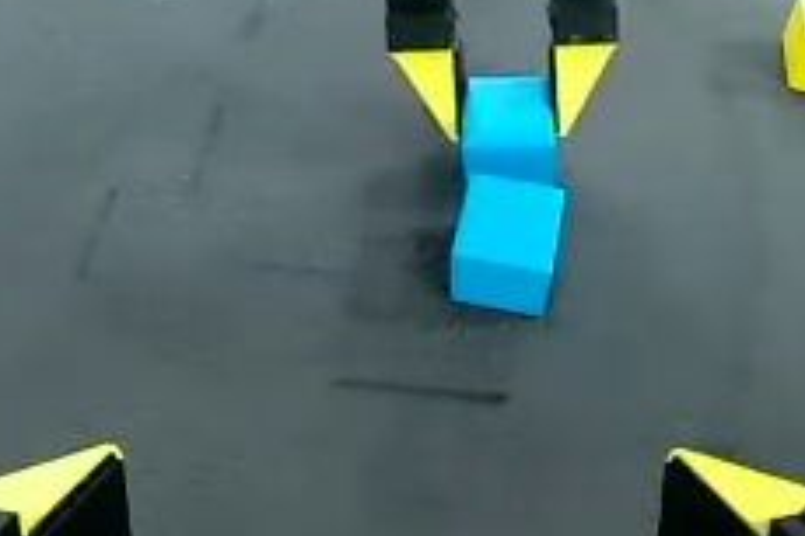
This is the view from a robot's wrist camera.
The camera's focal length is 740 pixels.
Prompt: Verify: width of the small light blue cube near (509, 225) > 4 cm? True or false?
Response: False

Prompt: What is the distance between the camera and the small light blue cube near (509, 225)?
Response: 21.6 cm

